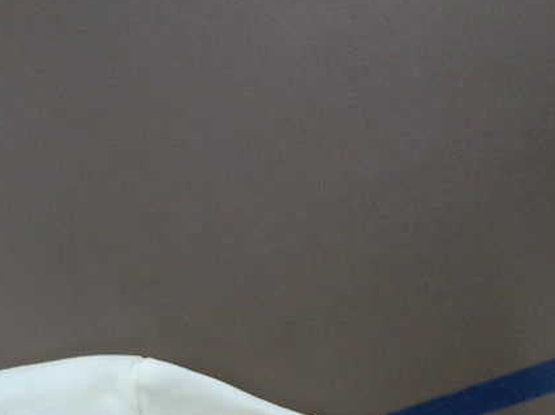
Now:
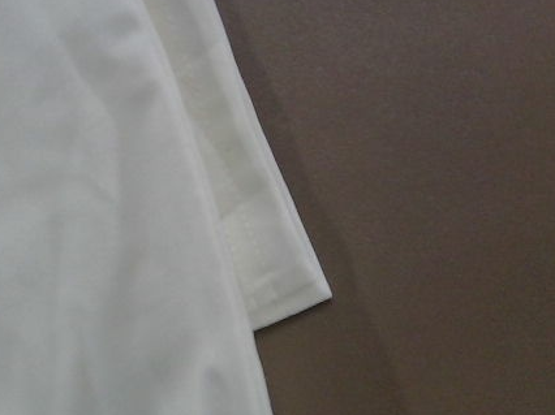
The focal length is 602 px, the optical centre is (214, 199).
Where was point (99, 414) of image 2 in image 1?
out of view
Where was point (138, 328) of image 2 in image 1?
out of view
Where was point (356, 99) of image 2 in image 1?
out of view
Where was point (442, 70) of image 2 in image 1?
out of view
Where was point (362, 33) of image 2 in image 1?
out of view
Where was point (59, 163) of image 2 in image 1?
out of view
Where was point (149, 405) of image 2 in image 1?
out of view
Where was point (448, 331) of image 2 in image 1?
out of view
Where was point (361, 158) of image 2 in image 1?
out of view
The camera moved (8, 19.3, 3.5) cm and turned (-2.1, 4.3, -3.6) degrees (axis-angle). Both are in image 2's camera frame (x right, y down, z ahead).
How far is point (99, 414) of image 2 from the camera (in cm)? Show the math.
In image 1: out of view, so can't triangulate
Depth: about 16.9 cm
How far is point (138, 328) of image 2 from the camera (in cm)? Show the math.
In image 1: out of view, so can't triangulate
Depth: about 16.4 cm
